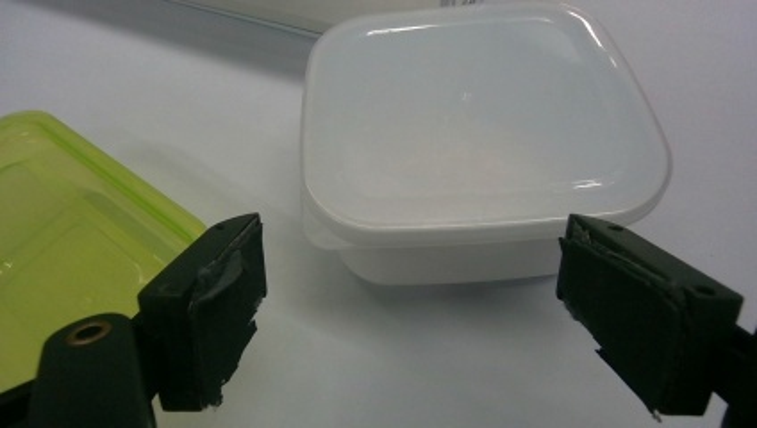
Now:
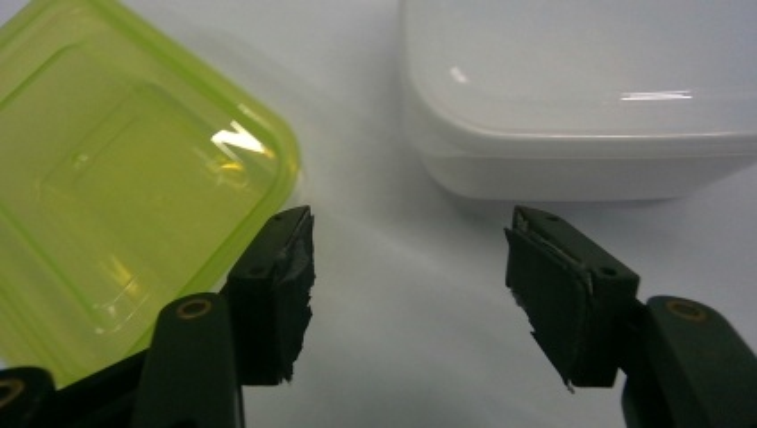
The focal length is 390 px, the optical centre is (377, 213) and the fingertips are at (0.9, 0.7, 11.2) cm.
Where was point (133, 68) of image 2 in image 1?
[74, 181]
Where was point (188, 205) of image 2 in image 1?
[113, 308]
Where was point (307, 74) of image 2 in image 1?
[238, 181]
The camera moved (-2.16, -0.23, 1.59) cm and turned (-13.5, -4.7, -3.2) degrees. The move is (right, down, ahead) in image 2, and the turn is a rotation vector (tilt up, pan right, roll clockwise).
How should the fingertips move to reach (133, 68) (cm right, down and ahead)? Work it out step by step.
In image 1: (74, 181)
Lens distortion: small
Without the rotation = (74, 181) rotated by (13.5, 4.7, 3.2) degrees = (113, 73)
Disparity in x = 113 − 133 = -20 px
Pixels from centre = 113 − 377 = -264 px
Depth = (focal length × move right − pixels from centre × move ahead) ÷ disparity = (390 × (-2.16) − (-264) × 1.59) ÷ (-20) = (-842.4 − (-419.76)) ÷ (-20) = -422.64 ÷ (-20) = 21.1 cm
Right of the camera ≈ -13.4 cm
Down from the camera ≈ -8.0 cm
Offset = (right, down, depth) − fingertips = (-13.4, -8.0, 21.1) − (0.9, 0.7, 11.2) = (-14.3, -8.7, 9.9) cm
If I closed now, would that point be between the fingertips? no
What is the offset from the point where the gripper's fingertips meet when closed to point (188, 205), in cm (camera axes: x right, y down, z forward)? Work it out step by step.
In image 1: (113, 308)
Lens distortion: small
Without the rotation = (113, 308) rotated by (13.5, 4.7, 3.2) degrees = (161, 199)
Disparity in x = 161 − 188 = -27 px
Pixels from centre = 161 − 377 = -216 px
Depth = (focal length × move right − pixels from centre × move ahead) ÷ disparity = (390 × (-2.16) − (-216) × 1.59) ÷ (-27) = (-842.4 − (-343.44)) ÷ (-27) = -498.96 ÷ (-27) = 18.5 cm
Right of the camera = (x − centre x) × depth ÷ focal length = (188 − 377) × 18.5 ÷ 390 = -9.0 cm
Down from the camera = (y − centre y) × depth ÷ focal length = (205 − 213) × 18.5 ÷ 390 = -0.4 cm
Offset = (right, down, depth) − fingertips = (-9.0, -0.4, 18.5) − (0.9, 0.7, 11.2) = (-9.9, -1.1, 7.3) cm
If I closed now, would that point be between the fingertips? no
